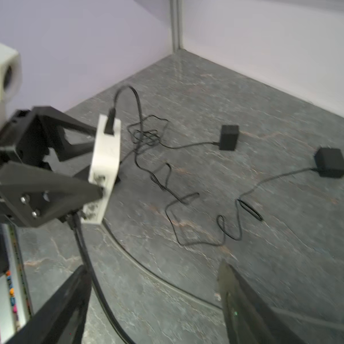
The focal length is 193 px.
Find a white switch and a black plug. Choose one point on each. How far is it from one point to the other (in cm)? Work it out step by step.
White switch: at (106, 154), depth ≈ 17.0 cm
Black plug: at (111, 123), depth ≈ 19.0 cm
Difference in the image plane ≈ 3.0 cm
Depth difference = 19.0 − 17.0 = 2.0 cm
Straight-line distance = √(difference in the image plane² + depth difference²) = √(3.0² + 2.0²) = 3.6 cm
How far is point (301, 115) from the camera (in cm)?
45.9
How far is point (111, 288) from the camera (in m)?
0.31
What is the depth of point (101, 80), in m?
0.69
